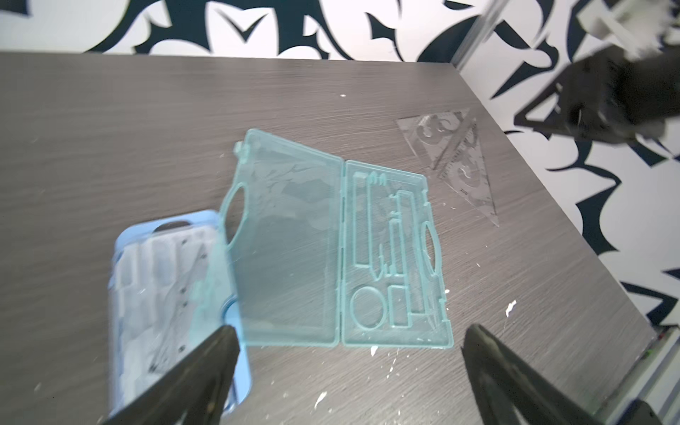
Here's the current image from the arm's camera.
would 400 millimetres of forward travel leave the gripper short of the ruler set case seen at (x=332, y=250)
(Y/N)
N

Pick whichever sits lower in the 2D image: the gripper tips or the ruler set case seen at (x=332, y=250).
the gripper tips

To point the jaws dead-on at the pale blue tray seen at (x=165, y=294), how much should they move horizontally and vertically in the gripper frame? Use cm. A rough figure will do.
left by 18 centimetres, down by 9 centimetres

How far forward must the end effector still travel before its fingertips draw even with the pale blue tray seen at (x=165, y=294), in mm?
roughly 110 millimetres

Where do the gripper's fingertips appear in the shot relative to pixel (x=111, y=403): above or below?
above

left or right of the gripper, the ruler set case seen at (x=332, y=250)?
left

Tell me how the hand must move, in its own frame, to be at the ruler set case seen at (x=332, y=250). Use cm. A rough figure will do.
left by 2 centimetres, down by 11 centimetres, forward by 21 centimetres

